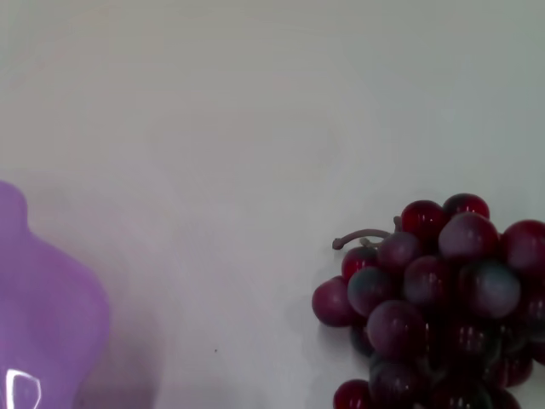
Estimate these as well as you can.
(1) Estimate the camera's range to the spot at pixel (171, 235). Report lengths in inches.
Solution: 10.5 inches
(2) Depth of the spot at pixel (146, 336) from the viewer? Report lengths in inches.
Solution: 9.5 inches
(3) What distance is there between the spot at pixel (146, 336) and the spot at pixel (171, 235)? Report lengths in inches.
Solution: 2.1 inches
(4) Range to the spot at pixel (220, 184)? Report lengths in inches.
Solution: 11.1 inches
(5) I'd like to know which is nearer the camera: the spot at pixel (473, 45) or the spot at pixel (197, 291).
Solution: The spot at pixel (197, 291)
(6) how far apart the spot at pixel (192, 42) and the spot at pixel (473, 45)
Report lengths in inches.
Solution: 7.1 inches
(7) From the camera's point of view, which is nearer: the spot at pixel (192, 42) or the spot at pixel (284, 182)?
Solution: The spot at pixel (284, 182)
